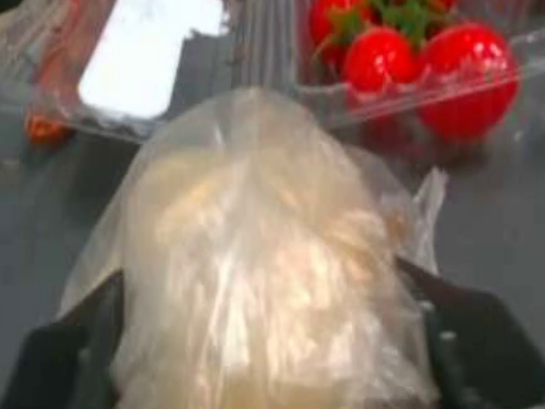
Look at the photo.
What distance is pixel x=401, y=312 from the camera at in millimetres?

99

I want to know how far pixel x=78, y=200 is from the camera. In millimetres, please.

236

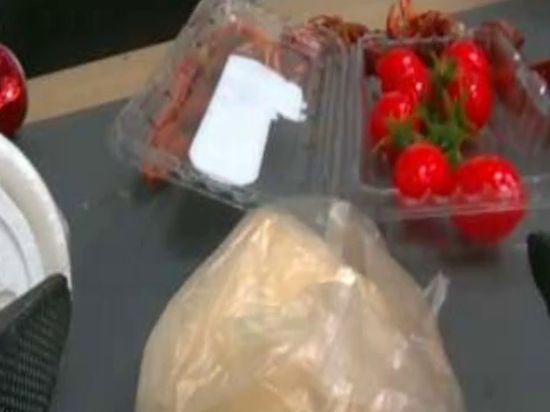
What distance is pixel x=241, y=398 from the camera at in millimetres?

117

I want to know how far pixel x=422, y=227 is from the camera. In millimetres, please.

242

